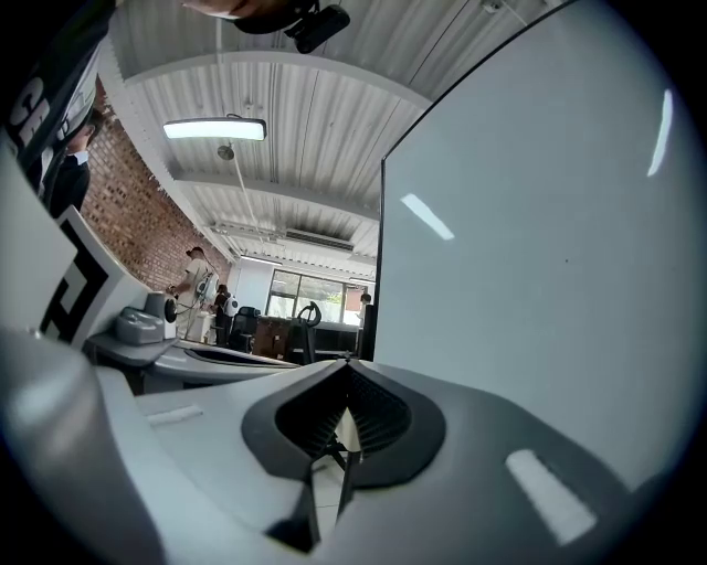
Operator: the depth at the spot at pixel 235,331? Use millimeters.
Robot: 2332 millimeters
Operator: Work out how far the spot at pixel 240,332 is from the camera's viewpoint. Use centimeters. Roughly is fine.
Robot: 234 centimeters
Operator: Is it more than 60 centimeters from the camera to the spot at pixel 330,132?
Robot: Yes
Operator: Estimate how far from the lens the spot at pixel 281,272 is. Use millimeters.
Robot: 4234 millimeters
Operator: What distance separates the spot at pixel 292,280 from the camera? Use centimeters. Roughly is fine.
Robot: 427 centimeters
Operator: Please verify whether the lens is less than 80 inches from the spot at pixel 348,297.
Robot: No
